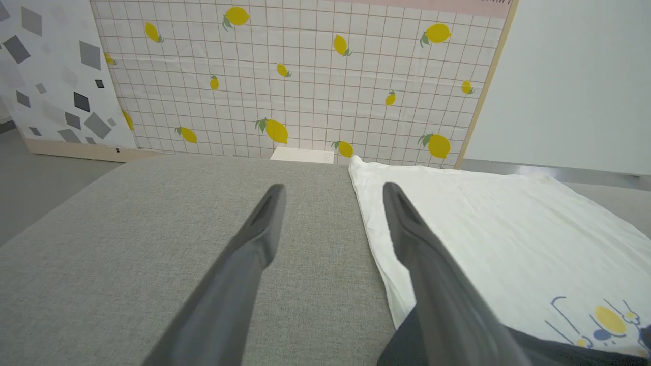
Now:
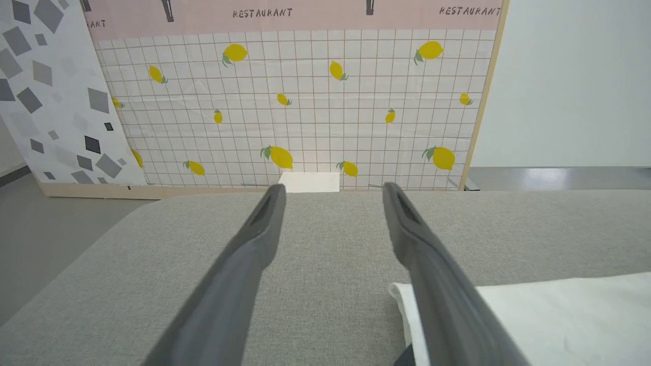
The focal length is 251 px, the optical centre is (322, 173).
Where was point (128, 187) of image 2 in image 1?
[117, 149]
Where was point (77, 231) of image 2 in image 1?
[61, 190]
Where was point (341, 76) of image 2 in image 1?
[345, 51]
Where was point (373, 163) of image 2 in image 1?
[369, 145]
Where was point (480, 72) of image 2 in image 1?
[485, 61]
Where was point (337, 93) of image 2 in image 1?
[339, 69]
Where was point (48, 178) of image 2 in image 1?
[33, 134]
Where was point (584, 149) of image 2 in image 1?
[576, 150]
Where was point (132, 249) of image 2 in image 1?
[117, 200]
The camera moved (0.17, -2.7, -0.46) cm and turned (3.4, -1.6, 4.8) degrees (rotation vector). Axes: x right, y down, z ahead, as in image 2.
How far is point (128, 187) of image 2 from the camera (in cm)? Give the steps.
Same point in image 1: (117, 149)
Lens distortion: small
Corrected for the turn = (117, 149) rotated by (-3.4, 1.6, -4.8) degrees = (128, 181)
Parallax in y = 181 - 187 = -6 px, too small to triangulate
Depth by eye ≈ 106.8 cm
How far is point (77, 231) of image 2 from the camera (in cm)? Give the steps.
Same point in image 1: (61, 190)
Lens distortion: too large to triangulate
Depth by eye ≈ 92.5 cm
